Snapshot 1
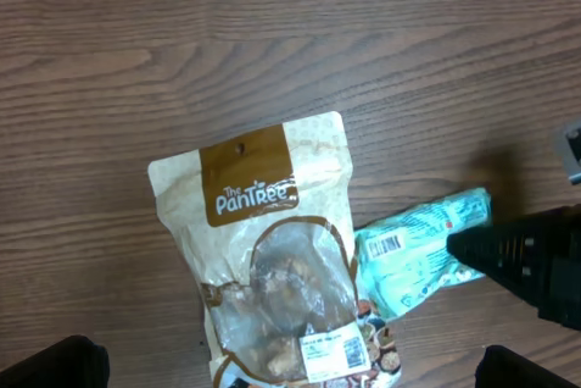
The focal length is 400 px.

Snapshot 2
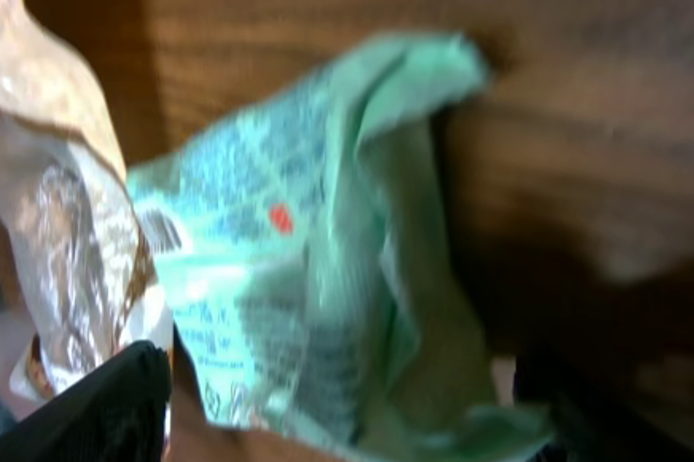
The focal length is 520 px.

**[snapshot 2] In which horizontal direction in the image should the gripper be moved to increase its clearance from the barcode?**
right

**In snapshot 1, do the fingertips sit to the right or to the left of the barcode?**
left

